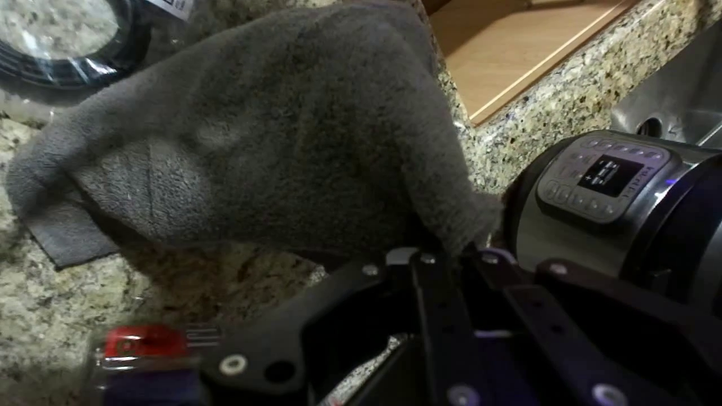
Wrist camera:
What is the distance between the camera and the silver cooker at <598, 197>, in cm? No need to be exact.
Around 43 centimeters
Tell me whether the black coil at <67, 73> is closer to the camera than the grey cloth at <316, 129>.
No
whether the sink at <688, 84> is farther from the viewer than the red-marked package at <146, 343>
Yes
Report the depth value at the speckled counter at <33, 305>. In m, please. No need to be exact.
Around 0.35 meters
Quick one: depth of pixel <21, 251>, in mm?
Around 337 millimeters
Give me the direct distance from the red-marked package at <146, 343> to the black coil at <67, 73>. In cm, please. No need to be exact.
Around 23 centimeters
